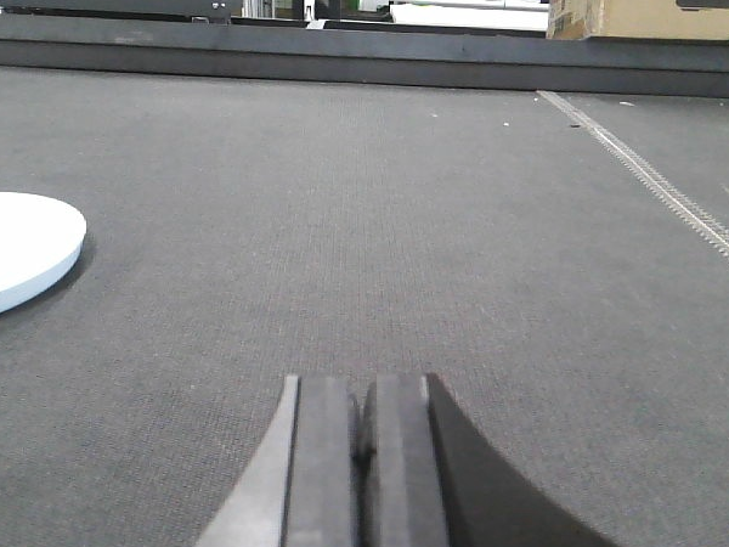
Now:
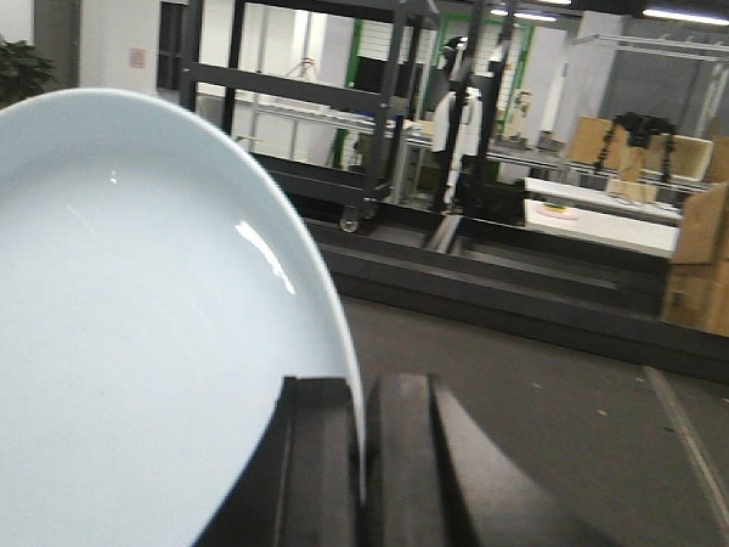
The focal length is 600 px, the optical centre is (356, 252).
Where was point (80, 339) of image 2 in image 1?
out of view
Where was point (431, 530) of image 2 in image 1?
on the gripper
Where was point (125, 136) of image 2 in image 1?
out of view
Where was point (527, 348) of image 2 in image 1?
[419, 93]
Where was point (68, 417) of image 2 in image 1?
out of view
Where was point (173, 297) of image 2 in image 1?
out of view
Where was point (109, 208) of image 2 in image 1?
out of view
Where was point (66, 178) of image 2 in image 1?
out of view
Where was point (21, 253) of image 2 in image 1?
out of view
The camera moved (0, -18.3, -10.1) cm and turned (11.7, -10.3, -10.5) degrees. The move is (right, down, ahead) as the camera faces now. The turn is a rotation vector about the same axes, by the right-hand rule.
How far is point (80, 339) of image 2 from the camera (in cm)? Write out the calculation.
In image 1: out of view, so can't triangulate
Depth ≈ 16.6 cm
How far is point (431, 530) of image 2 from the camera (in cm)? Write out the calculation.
In image 1: it moves with the camera, so can't triangulate
Depth ≈ 7.6 cm
